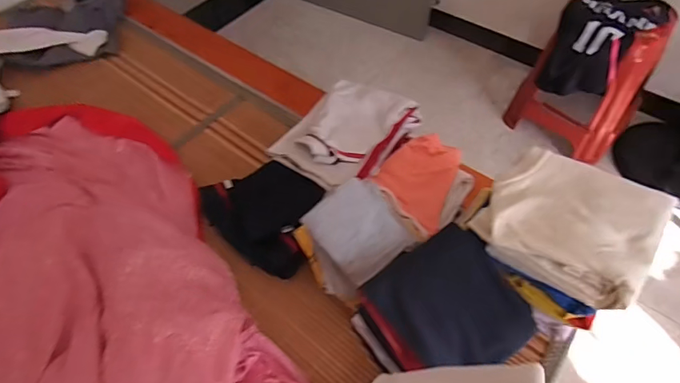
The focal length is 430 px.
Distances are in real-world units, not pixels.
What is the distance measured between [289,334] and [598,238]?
0.516 m

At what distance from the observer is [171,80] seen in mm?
1114

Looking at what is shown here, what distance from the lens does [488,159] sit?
166.7 cm

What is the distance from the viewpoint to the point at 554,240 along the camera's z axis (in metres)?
0.604

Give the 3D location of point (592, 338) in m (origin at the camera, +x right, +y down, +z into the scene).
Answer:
(0.703, 0.407, 1.198)

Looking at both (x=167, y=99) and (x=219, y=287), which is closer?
(x=219, y=287)

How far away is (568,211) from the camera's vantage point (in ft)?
2.038

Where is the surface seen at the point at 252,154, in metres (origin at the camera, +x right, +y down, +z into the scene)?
(-0.196, -0.083, 0.971)

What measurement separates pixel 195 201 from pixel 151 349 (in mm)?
330

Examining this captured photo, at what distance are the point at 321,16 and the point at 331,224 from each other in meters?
1.689

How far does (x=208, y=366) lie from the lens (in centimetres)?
64.3

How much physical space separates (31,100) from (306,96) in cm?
68.5

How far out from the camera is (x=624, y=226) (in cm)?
60.5

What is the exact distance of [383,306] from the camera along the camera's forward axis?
0.619 m

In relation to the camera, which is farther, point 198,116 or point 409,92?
point 409,92

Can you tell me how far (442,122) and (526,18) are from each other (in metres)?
0.545

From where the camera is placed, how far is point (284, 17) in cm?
202.8

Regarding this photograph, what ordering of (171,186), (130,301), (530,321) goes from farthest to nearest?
(171,186)
(130,301)
(530,321)

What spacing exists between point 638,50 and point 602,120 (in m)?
0.251

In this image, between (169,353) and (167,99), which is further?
(167,99)

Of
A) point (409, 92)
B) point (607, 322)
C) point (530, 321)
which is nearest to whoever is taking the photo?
point (530, 321)

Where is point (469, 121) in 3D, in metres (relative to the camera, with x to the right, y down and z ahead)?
(0.526, -0.284, 1.752)

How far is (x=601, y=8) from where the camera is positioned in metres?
1.336
